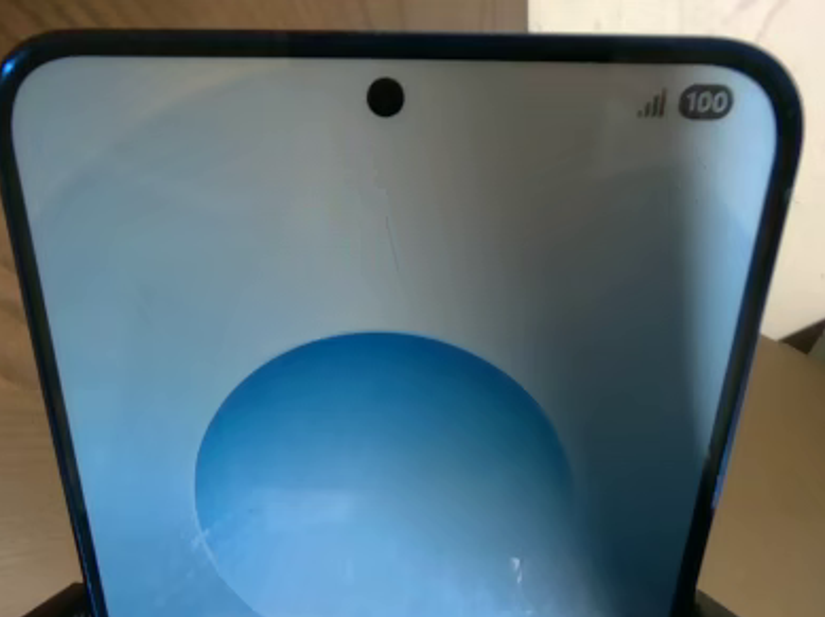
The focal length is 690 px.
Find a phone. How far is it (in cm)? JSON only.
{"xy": [395, 247], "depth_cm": 7.3}
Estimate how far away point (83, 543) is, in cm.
8.6
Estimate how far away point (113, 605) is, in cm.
9.0
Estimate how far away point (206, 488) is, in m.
0.084
